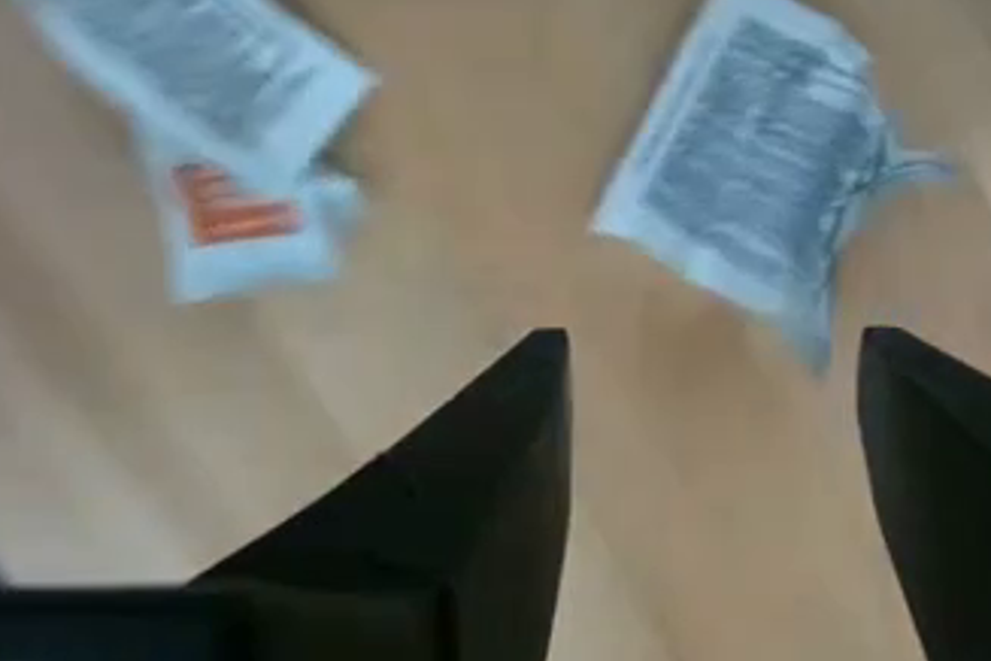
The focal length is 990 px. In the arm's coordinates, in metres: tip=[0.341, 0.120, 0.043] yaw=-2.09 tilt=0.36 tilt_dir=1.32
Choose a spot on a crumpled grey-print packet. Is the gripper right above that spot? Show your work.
Crumpled grey-print packet: pixel (756, 159)
Where the gripper would land: (819, 211)
Offset right in the picture: about -0.010 m
Offset up in the picture: about 0.007 m
Picture right, in the arm's axes = (cos(yaw), sin(yaw)) = (cos(-2.09), sin(-2.09)) = (-0.496, -0.868)
Picture up, in the arm's axes = (-sin(yaw), cos(yaw)) = (0.868, -0.496)
Move = offset right * picture right + offset up * picture up = -0.010 * (-0.496, -0.868) + 0.007 * (0.868, -0.496) = (0.011, 0.005) m
New position = tip + move = (0.341, 0.120) + (0.011, 0.005) = (0.352, 0.125) m
Distance to move = sqrt(0.011^2 + 0.005^2) = 0.012 m
Lined up (within 0.02 m)? 0.012 < 0.02, so yes
